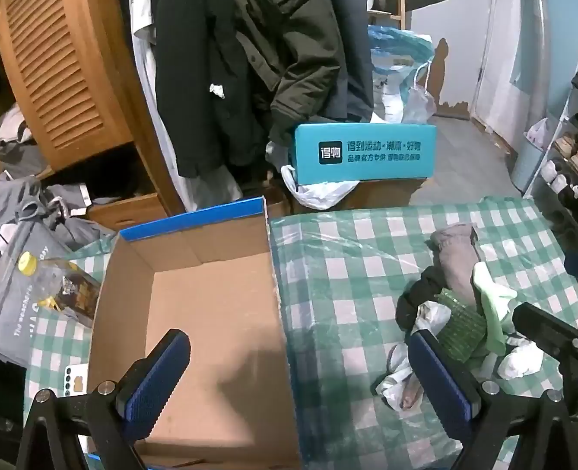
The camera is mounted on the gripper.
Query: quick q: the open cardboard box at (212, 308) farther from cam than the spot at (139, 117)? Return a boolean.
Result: false
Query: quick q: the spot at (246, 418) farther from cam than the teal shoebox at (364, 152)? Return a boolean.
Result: false
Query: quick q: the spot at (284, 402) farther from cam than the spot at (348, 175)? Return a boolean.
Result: false
